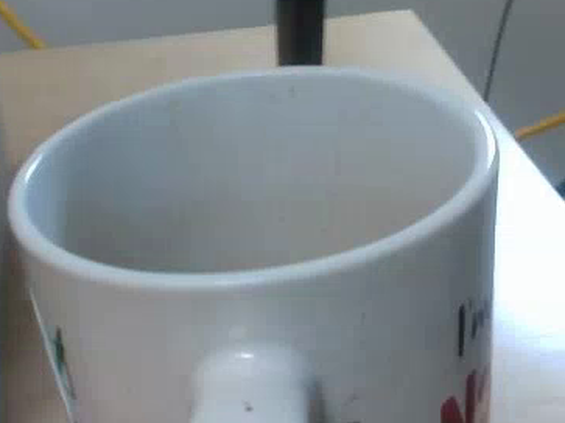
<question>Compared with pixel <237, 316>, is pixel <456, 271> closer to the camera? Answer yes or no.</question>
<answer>No</answer>
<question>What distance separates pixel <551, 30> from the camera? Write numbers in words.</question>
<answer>One hundred seventeen centimetres</answer>
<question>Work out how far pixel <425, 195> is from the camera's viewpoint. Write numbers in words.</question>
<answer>Nineteen centimetres</answer>
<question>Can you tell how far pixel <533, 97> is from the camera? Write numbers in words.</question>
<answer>One hundred twenty-two centimetres</answer>
